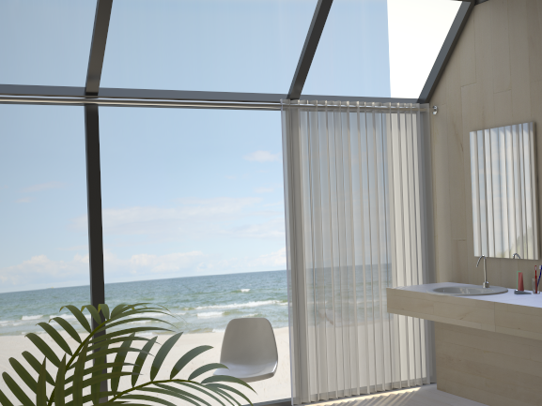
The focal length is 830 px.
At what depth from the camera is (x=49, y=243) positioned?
15163mm

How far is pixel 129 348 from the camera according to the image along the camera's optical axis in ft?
5.45

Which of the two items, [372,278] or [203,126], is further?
[203,126]

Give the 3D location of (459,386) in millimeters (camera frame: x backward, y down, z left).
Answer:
(-5727, 1286, -1317)

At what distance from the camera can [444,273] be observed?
6082 mm

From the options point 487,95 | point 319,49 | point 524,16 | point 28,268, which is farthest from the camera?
point 319,49

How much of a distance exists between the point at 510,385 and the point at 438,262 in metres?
1.22

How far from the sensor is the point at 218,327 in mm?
15873

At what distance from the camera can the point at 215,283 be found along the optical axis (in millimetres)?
15877

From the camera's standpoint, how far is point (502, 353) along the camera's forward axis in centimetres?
529

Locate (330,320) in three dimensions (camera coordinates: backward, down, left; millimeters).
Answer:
(-5748, 813, -411)

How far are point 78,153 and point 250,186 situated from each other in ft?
10.5

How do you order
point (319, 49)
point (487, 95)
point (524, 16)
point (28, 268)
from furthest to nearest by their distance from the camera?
1. point (319, 49)
2. point (28, 268)
3. point (487, 95)
4. point (524, 16)

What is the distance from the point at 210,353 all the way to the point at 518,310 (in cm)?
1181

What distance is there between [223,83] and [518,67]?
11.1 metres

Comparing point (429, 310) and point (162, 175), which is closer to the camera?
point (429, 310)

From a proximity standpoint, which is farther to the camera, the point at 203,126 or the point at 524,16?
the point at 203,126

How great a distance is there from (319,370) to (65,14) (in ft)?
37.3

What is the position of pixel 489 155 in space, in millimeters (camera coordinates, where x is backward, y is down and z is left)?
(-5520, -323, -1477)

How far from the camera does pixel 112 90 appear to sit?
5.33 m

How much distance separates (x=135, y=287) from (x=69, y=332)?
14068mm

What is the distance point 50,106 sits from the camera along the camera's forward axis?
15218mm

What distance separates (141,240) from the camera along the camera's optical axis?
15.6 metres
